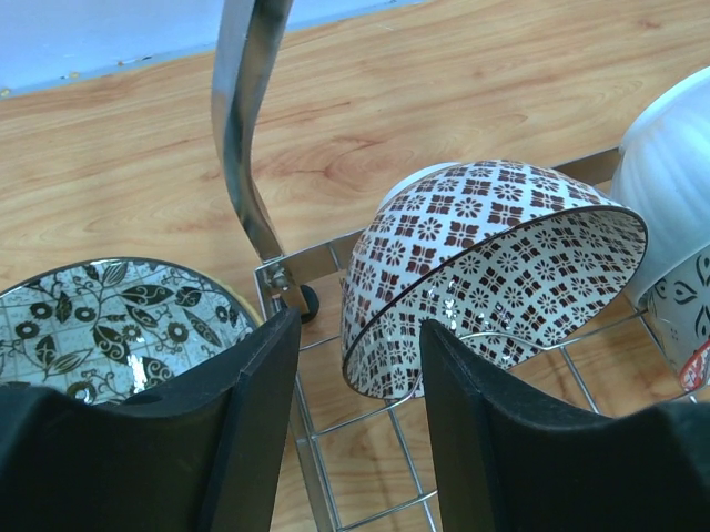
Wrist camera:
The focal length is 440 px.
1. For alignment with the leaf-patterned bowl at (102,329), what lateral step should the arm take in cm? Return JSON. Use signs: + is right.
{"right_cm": -10.9}
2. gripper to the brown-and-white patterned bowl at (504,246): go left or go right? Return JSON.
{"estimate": "right"}
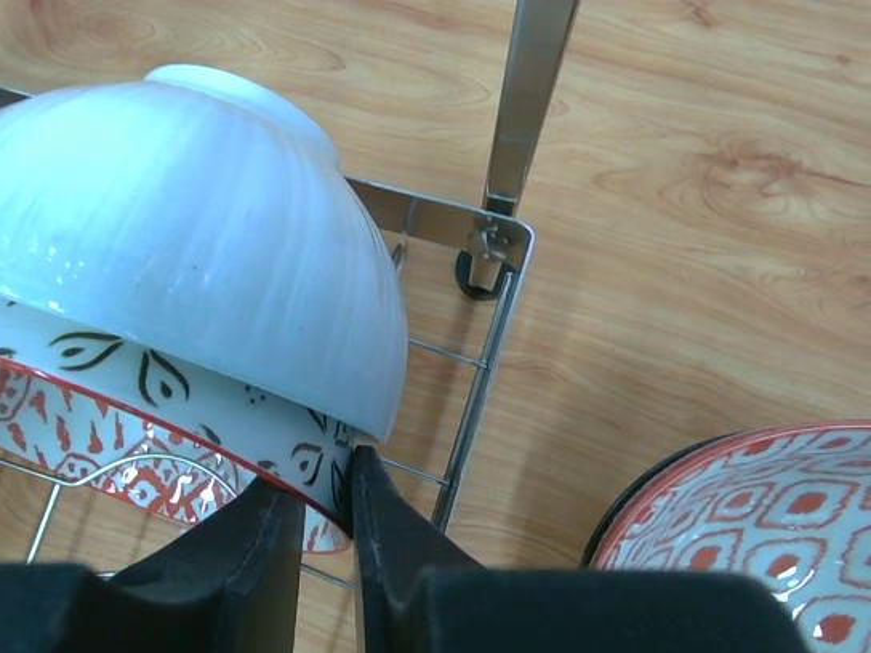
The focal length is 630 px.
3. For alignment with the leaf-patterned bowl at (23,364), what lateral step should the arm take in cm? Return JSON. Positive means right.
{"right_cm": -4.3}
